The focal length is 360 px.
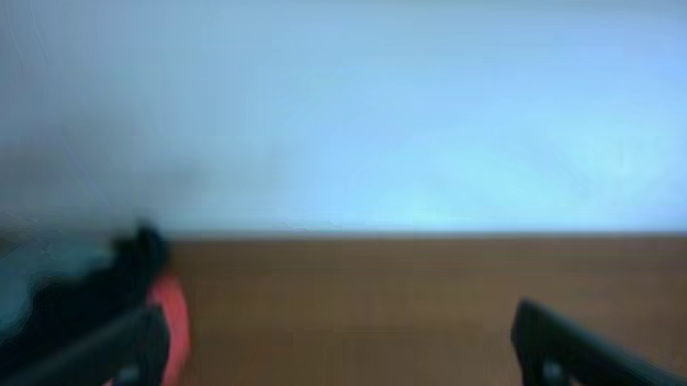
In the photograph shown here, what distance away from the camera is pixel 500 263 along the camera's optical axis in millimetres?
551

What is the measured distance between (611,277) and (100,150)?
0.745 m

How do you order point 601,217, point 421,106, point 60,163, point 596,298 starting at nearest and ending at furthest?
point 421,106, point 60,163, point 596,298, point 601,217

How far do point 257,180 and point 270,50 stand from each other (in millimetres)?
185

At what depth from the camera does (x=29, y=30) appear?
1.056 ft

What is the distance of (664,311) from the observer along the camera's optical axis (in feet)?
1.689

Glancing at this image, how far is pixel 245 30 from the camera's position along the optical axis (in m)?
0.331

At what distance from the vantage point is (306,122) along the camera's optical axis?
0.412 m

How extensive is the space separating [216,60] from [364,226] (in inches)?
12.87

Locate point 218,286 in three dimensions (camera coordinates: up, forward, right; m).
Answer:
(-0.130, 0.493, -0.173)

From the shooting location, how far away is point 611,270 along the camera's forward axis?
1.827 ft

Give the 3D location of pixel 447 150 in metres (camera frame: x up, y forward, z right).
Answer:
(0.054, 0.458, 0.133)

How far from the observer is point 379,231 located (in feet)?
1.885

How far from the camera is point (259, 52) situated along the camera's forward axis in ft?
1.140

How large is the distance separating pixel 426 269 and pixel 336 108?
283 mm

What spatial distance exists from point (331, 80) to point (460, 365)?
0.378 meters

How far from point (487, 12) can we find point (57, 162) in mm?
519

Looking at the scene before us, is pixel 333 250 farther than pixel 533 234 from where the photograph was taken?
No

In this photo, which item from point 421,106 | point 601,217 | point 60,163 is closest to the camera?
point 421,106

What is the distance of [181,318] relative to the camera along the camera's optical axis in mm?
440

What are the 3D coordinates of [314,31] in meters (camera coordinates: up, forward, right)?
(0.152, 0.335, -0.028)

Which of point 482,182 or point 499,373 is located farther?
point 482,182

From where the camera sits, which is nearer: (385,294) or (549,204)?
(385,294)
